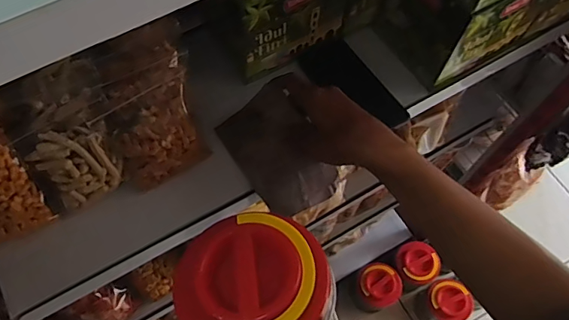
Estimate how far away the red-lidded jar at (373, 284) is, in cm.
160.6
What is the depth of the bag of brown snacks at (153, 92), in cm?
56.0
